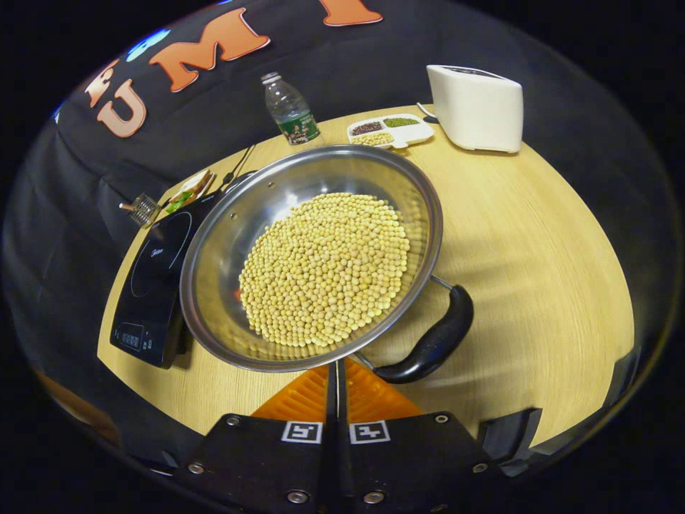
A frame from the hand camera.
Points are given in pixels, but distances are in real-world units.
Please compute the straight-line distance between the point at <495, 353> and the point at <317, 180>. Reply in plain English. ~27.7 centimetres
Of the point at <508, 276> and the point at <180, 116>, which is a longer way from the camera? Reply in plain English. The point at <180, 116> is further.
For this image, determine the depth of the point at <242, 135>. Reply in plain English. Depth: 60.8 centimetres.
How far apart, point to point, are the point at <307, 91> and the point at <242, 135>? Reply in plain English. They're about 27.3 centimetres apart.
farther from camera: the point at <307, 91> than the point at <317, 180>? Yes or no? yes
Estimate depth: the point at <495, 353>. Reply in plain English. Close to 14.0 centimetres.
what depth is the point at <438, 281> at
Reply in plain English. Its depth is about 19.0 centimetres.
